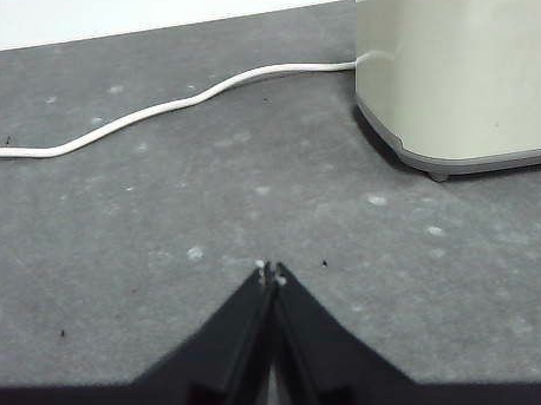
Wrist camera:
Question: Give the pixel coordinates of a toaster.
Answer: (499, 31)

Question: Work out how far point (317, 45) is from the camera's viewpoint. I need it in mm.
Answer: 610 millimeters

